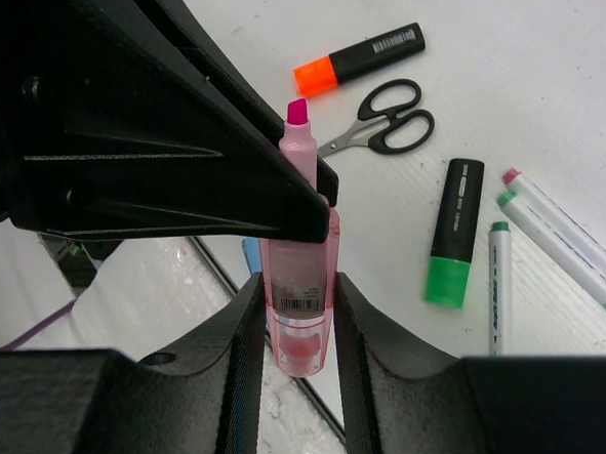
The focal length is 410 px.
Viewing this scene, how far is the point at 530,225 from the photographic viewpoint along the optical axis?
0.887 feet

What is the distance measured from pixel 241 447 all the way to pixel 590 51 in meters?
0.336

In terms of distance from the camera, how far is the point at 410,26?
31.0cm

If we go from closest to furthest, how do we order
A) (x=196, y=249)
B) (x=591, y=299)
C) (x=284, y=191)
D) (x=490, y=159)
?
(x=284, y=191) → (x=591, y=299) → (x=490, y=159) → (x=196, y=249)

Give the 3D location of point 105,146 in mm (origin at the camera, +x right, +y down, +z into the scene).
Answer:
(-49, -20, 100)

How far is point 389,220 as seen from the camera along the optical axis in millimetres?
305

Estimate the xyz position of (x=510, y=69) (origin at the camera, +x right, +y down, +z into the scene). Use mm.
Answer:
(153, -116, 294)

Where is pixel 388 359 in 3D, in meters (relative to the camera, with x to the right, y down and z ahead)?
(0.015, 0.023, 0.070)

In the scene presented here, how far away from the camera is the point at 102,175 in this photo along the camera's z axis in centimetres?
10.5

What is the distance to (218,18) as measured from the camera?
0.382m

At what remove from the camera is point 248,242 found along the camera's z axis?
326mm

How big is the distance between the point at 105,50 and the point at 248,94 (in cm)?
3.9

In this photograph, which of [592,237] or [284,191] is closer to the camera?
[284,191]

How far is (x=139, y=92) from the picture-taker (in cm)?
9.3

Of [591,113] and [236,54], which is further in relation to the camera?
[236,54]

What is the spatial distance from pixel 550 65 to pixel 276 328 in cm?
28.1

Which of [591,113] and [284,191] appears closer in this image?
[284,191]

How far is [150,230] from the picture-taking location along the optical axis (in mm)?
114

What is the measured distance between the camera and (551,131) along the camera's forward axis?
0.916ft

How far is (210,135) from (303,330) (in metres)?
0.073

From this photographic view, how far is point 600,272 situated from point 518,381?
28.3 cm

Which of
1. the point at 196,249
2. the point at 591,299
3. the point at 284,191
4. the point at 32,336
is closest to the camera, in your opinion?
the point at 284,191

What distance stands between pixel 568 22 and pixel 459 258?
0.190m
